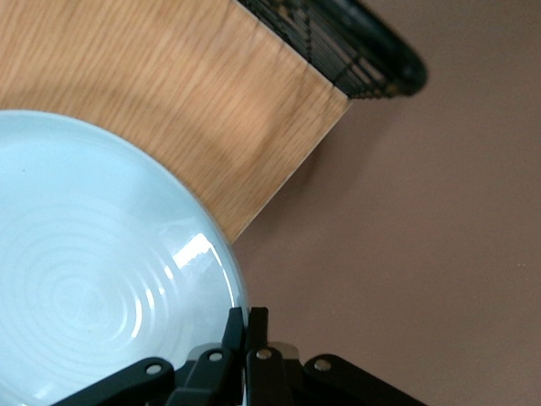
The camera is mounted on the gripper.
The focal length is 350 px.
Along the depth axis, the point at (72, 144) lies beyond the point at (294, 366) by thirty millimetres.
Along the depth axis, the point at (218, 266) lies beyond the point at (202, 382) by fifty-five millimetres.
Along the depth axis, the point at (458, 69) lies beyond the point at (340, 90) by one hundred thirty-seven millimetres.
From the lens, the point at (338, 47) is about sixty-seven millimetres away.
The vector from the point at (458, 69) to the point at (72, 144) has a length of two hundred sixty-eight millimetres.
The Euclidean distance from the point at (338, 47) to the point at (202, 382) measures ninety-four millimetres.
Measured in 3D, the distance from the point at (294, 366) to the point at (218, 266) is fifty-six millimetres.
